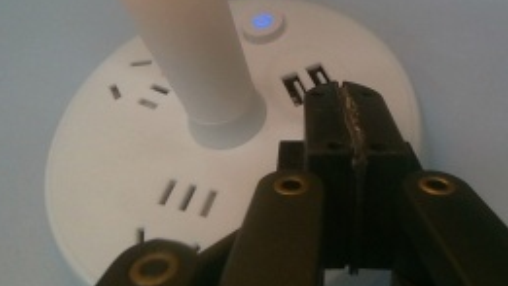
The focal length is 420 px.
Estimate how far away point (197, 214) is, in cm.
11.2
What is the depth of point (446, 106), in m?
0.159
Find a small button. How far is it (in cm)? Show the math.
Position in the image: (265, 26)
Endpoints: (246, 36), (283, 18)
Span in the image = sqrt((283 - 246)^2 + (36 - 18)^2) = 41 px
Real span: about 1.5 cm
Depth = focal length * real span / span in the image = 420 * 1.5 / 41 = 15.4 cm
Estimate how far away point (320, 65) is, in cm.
13.9
